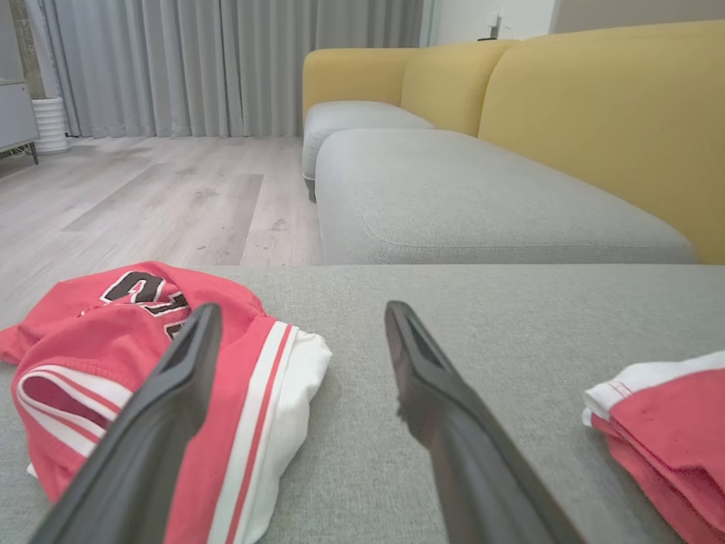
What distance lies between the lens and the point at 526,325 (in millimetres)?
358

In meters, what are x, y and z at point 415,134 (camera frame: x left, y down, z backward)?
(-0.173, -0.458, -1.424)

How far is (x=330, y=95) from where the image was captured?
2.876 metres

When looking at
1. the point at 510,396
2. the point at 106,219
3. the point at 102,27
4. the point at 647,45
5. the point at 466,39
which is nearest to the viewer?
the point at 510,396

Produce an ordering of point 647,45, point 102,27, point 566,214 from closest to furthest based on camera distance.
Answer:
point 566,214
point 647,45
point 102,27

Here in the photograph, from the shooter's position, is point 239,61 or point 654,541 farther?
point 239,61

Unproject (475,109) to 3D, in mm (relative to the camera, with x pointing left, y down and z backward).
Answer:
(-439, -642, -1714)

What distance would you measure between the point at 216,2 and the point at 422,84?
200.0 cm

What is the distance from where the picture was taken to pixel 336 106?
2375 millimetres

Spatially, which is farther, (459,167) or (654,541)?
(459,167)

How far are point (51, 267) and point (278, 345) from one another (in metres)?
1.329

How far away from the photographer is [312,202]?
6.264ft

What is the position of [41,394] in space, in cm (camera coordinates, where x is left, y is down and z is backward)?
(16.1, 6.2, -18.3)

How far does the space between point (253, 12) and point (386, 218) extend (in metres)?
3.306

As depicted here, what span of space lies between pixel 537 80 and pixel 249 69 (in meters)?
2.779

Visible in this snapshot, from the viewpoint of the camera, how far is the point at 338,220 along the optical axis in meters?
0.892

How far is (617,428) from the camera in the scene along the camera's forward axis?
0.223 meters

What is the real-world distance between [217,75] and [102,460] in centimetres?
388.2

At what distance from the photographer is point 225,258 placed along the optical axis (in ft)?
4.341

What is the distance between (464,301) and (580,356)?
10.3 cm

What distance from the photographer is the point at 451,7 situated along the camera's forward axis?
280.2 cm

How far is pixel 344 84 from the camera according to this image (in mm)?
2827

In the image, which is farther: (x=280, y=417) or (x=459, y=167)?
(x=459, y=167)
